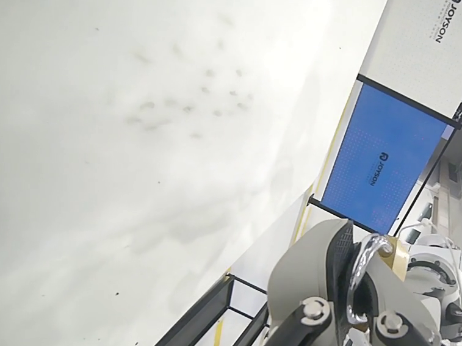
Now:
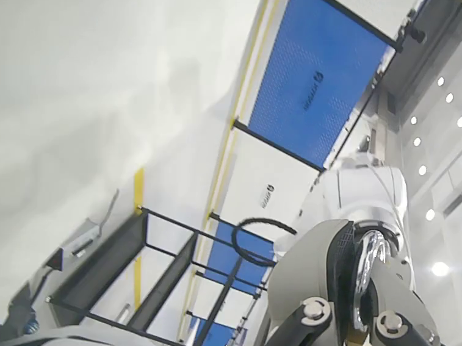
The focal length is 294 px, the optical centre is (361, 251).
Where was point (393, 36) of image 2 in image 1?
[452, 115]
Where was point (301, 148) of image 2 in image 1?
[368, 218]
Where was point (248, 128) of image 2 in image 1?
[321, 203]
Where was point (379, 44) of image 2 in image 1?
[438, 124]
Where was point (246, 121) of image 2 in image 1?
[319, 198]
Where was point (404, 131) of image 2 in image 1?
out of view
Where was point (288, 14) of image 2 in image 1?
[358, 108]
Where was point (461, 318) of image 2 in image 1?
out of view
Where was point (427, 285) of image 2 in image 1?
out of view
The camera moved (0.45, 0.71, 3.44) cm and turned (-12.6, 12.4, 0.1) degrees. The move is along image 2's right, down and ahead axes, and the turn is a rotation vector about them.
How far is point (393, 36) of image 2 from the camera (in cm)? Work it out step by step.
Match in image 1: (452, 115)
Lens distortion: too large to triangulate
Depth ≈ 248.6 cm
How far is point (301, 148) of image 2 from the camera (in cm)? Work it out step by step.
Match in image 1: (368, 218)
Lens distortion: small
Without the rotation = (368, 218) rotated by (12.6, -12.4, -0.1) degrees = (302, 148)
Disparity in x = 302 - 301 = 1 px, too small to triangulate
Depth ≈ 336.6 cm
